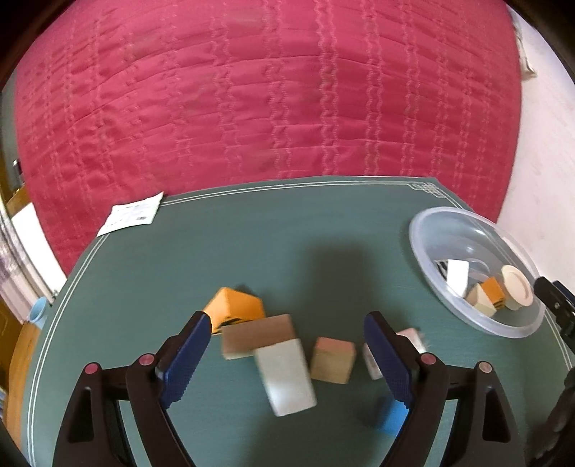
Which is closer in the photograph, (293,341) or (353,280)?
(293,341)

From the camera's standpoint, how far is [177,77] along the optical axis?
280 millimetres

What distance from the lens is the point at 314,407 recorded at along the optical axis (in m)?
0.132

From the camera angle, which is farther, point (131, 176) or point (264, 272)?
point (131, 176)

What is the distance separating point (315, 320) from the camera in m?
0.191

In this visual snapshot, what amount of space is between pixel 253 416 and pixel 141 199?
483 millimetres

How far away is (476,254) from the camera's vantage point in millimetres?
236

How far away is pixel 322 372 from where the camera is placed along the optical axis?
0.147m

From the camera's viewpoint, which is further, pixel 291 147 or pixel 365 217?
pixel 291 147

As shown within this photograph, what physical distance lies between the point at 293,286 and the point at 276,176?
11.35 inches

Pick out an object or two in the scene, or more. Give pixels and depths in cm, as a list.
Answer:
- green table mat (251, 233): 29.6 cm
- orange block (233, 310): 17.4 cm

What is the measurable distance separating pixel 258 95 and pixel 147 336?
1.366ft

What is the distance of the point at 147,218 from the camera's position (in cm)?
34.4

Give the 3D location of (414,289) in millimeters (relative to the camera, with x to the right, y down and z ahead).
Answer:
(134, 40, 207)

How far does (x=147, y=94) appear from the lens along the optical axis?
28.5 centimetres

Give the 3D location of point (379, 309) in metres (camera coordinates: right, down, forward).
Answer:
(0.087, 0.055, 0.195)

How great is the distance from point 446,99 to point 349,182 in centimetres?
35.6

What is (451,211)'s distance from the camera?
0.264m
